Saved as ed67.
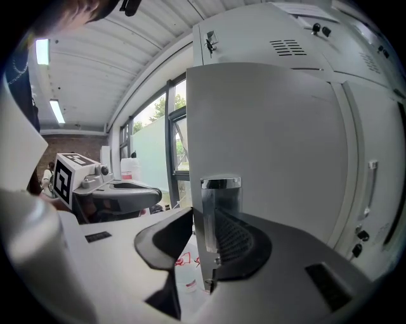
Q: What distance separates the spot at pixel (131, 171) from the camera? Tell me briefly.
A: About 1.07 metres.
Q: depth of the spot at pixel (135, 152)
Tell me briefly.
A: That's 2.04 metres.
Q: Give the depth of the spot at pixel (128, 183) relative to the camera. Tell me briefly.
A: It's roughly 0.15 metres from the lens.
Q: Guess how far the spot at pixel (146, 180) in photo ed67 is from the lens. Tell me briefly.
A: About 1.84 metres from the camera.
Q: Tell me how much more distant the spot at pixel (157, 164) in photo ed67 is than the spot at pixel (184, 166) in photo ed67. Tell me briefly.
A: Something like 0.23 metres.
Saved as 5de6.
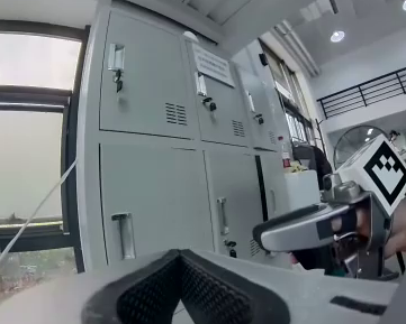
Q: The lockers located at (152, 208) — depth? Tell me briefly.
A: That's 0.36 metres.
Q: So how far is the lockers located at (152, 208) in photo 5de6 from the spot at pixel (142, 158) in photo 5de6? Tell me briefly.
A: Somewhere around 0.12 metres.
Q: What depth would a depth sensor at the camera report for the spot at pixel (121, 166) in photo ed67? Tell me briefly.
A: Estimated at 1.05 metres.
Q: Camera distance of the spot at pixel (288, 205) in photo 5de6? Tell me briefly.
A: Its depth is about 0.85 metres.
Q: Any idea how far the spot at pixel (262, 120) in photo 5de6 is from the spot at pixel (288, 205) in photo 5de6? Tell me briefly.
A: Around 0.47 metres, point to point.
